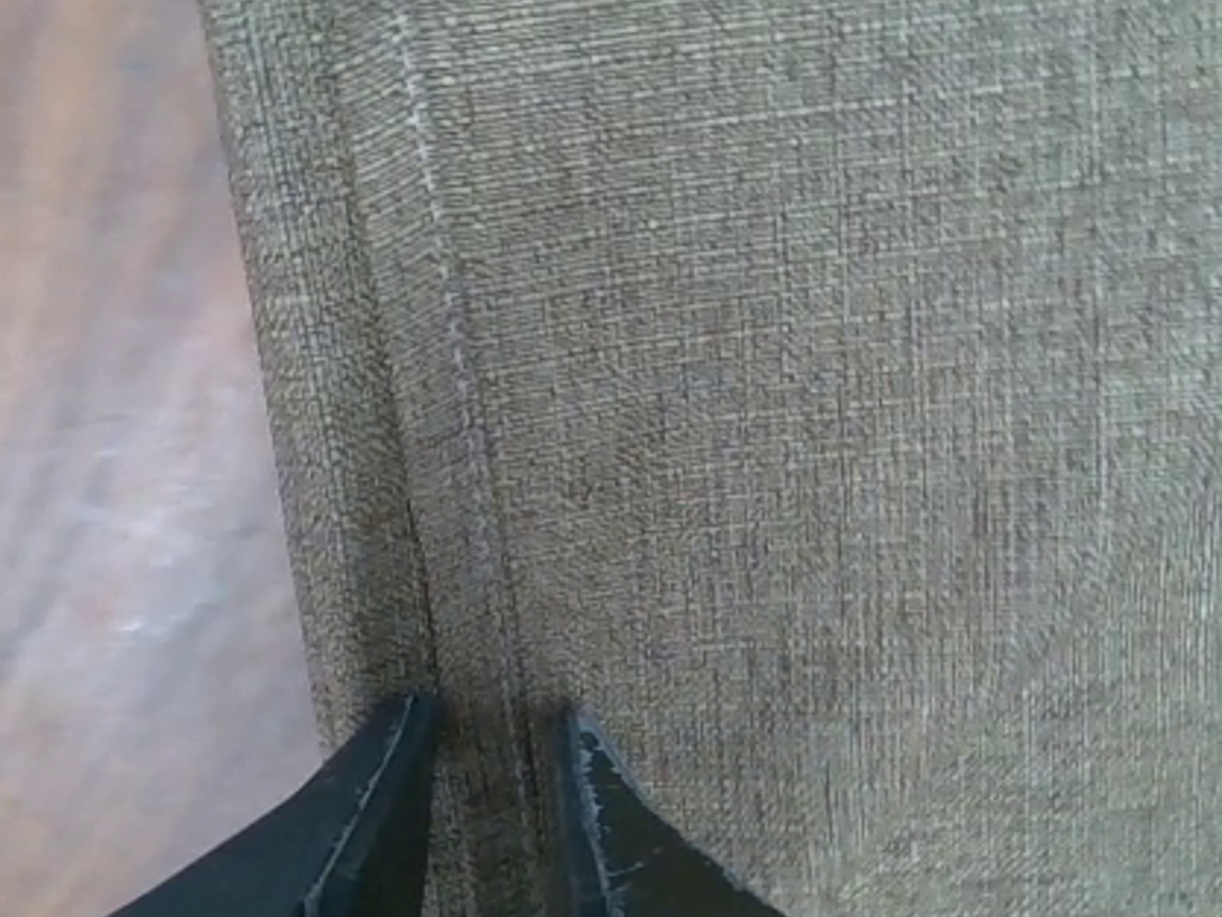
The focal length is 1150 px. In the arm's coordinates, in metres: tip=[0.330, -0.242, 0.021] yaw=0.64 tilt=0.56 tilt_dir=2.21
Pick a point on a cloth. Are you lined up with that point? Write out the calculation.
Cloth: pixel (863, 291)
Where the gripper would land: (489, 729)
Gap right in the picture ≈ 0.044 m
Gap up in the picture ≈ 0.056 m
Picture right, in the arm's axes = (cos(yaw), sin(yaw)) = (cos(0.64), sin(0.64)) = (0.802, 0.597)
Picture up, in the arm's axes = (-sin(yaw), cos(yaw)) = (-0.597, 0.802)
Move = gap right * picture right + gap up * picture up = 0.044 * (0.802, 0.597) + 0.056 * (-0.597, 0.802) = (0.002, 0.071) m
New position = tip + move = (0.330, -0.242) + (0.002, 0.071) = (0.332, -0.171) m
Length of the move = sqrt(0.002^2 + 0.071^2) = 0.071 m
Lined up (within 0.02 m)? 0.071 >= 0.02, so no
